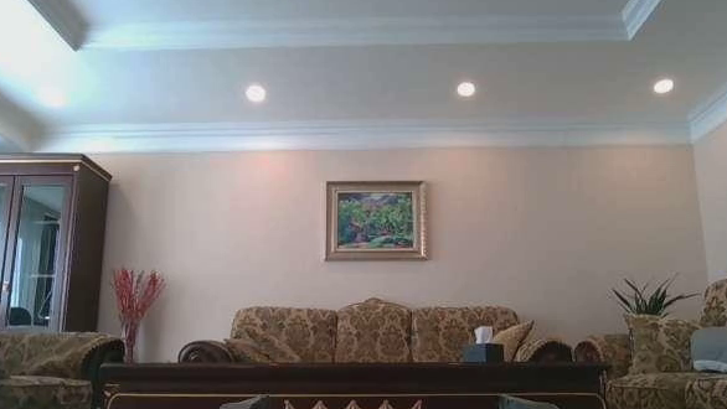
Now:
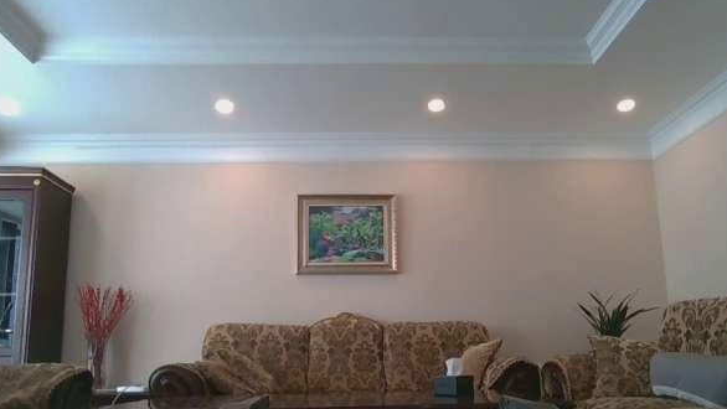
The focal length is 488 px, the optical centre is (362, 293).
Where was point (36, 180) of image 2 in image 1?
[76, 166]
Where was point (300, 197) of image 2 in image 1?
[329, 184]
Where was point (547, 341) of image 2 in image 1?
[581, 329]
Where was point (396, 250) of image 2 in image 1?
[425, 237]
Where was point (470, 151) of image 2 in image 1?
[501, 138]
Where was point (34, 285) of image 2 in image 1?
[71, 267]
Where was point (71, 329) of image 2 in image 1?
[106, 311]
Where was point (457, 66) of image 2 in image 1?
[487, 45]
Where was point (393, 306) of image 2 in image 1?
[422, 292]
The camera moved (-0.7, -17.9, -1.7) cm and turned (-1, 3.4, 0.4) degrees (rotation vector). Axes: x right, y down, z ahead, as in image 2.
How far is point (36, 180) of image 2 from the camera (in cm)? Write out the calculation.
Same point in image 1: (76, 166)
Lens distortion: small
With the camera's turn undone = (76, 166) rotated by (1, -3.4, -0.4) degrees = (33, 154)
Disparity in y = 154 - 180 = -26 px
Pixels from centre = 154 - 293 = -139 px
Depth = (focal length * move down - pixels from centre * move ahead) / disparity = (488 * (-17.9) - (-139) * (-1.7)) / (-26) = (-8735.2 - 236.3) / (-26) = -8971.5 / (-26) = 345.1 cm
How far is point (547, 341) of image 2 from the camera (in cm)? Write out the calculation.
Same point in image 1: (581, 329)
Lens distortion: small
With the camera's turn undone = (581, 329) rotated by (1, -3.4, -0.4) degrees = (547, 318)
Disparity in y = 318 - 341 = -23 px
Pixels from centre = 318 - 293 = 25 px
Depth = (focal length * move down - pixels from centre * move ahead) / disparity = (488 * (-17.9) - 25 * (-1.7)) / (-23) = (-8735.2 - (-42.5)) / (-23) = -8692.7 / (-23) = 377.9 cm
